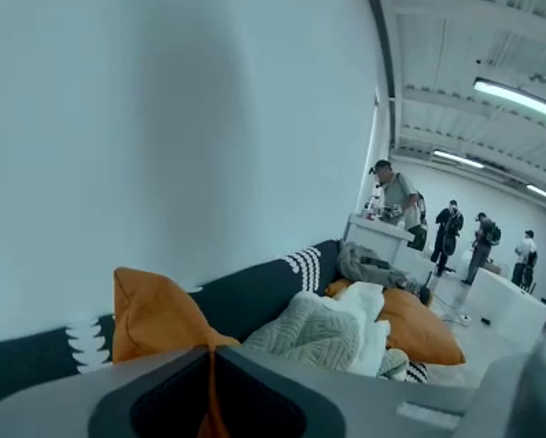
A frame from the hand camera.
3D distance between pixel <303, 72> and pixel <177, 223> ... 54.8 centimeters
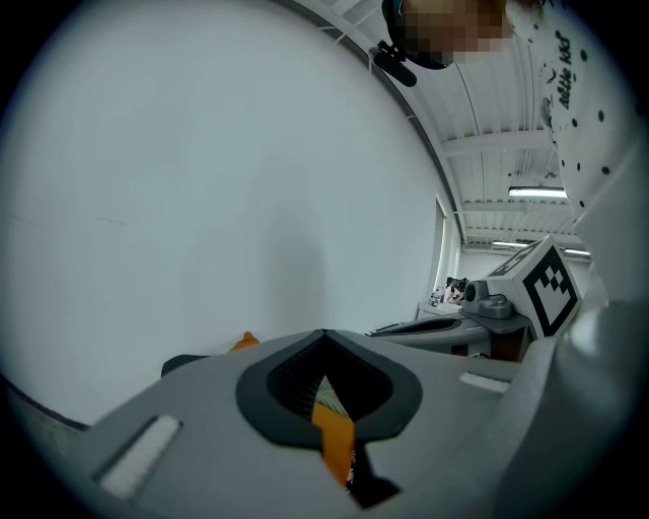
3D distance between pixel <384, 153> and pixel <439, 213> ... 242.0 centimeters
